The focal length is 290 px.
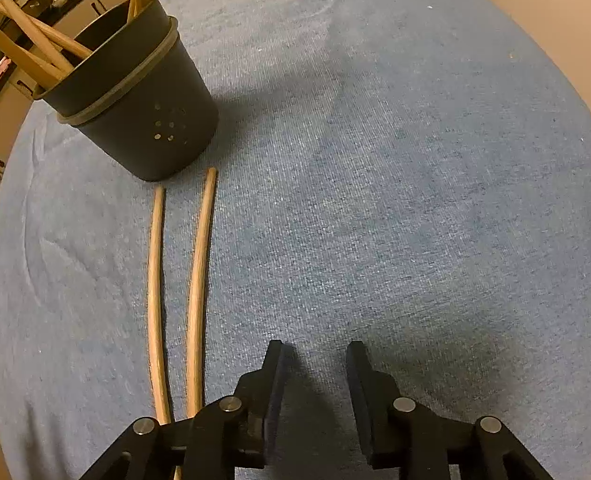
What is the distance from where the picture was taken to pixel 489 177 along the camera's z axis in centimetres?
13.4

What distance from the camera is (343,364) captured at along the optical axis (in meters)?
0.118

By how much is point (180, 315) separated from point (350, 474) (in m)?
0.116

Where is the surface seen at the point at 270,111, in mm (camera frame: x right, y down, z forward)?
(-16, -82, 170)

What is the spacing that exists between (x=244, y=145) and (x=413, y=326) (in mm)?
135

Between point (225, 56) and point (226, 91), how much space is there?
51 millimetres

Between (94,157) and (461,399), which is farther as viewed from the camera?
(94,157)

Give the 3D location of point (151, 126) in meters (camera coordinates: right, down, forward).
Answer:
(-0.078, -0.063, 0.134)

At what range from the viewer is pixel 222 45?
210 mm

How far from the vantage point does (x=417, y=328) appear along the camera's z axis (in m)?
0.117

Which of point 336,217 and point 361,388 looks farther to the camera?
point 336,217

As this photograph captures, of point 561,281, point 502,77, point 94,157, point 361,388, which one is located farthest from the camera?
point 94,157

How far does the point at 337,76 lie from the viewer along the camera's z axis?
17.3 centimetres

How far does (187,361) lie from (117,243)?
91 millimetres

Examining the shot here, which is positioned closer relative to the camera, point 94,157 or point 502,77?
point 502,77

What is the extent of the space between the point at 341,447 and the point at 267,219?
11.7 centimetres

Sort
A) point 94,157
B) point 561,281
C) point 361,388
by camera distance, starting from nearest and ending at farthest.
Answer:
point 361,388 < point 561,281 < point 94,157

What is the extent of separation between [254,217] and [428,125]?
11.5 cm

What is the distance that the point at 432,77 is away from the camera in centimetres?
16.3

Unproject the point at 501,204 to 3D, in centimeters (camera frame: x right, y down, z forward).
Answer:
(11.2, -2.3, 12.8)

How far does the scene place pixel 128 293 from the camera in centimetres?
14.8

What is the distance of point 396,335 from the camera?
4.65 inches

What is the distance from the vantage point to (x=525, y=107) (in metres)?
0.146
